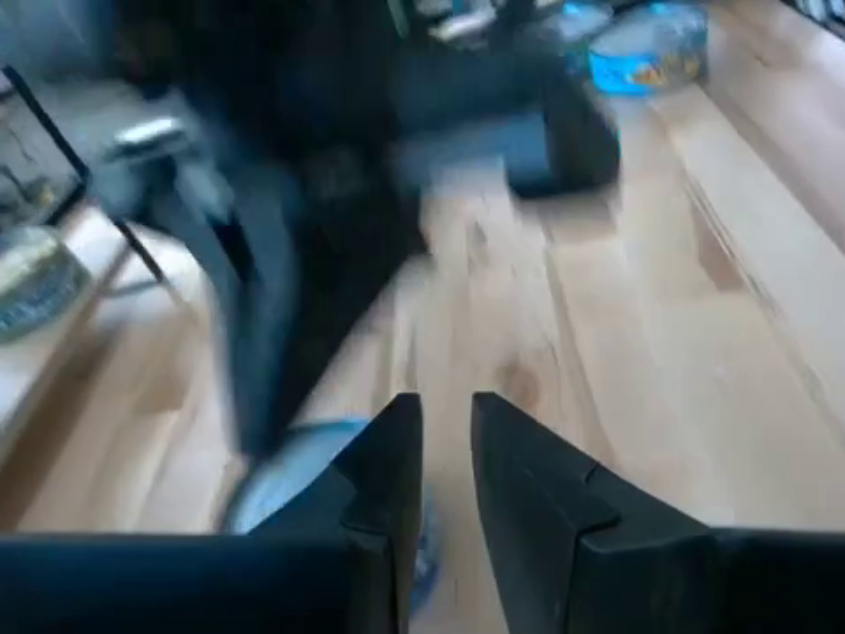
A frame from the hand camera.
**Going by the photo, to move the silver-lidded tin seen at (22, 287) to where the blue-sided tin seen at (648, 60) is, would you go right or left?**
right

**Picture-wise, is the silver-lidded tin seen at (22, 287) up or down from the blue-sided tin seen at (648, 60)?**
down

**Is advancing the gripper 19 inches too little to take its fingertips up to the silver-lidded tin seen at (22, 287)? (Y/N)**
N

